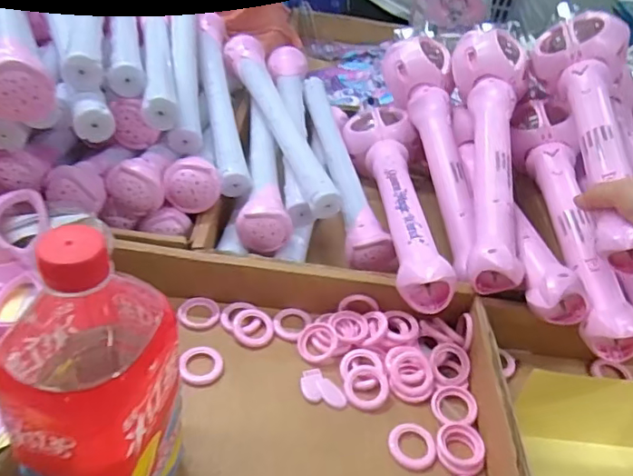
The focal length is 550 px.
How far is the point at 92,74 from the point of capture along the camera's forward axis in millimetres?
481

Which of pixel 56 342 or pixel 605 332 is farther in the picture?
pixel 605 332

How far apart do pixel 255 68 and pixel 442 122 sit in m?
0.234

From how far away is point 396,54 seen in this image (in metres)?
0.674

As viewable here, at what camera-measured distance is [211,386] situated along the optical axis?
453mm

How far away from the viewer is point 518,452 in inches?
15.42

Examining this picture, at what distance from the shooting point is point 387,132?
0.671 m

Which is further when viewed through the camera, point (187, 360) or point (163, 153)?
point (163, 153)

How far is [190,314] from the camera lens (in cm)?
51.1

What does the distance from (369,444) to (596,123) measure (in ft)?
1.262

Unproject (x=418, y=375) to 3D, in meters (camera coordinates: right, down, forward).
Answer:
(0.088, 0.119, 0.477)

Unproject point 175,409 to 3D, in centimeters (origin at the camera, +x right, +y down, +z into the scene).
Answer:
(-8.9, 10.8, 35.0)

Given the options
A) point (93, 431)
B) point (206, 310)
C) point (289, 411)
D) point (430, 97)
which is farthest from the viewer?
point (430, 97)

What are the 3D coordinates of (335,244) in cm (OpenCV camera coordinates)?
(2.0, 0.7, 60.8)

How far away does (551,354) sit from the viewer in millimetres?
538

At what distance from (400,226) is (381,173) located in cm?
11.5

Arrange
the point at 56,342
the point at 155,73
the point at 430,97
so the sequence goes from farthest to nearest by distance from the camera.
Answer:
the point at 430,97
the point at 155,73
the point at 56,342

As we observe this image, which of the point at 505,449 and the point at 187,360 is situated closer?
the point at 505,449

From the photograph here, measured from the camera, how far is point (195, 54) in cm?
66.0

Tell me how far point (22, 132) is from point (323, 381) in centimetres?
34.1

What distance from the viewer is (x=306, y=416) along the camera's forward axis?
44.4 centimetres

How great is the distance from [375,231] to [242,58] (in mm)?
289

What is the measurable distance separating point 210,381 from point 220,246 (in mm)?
145
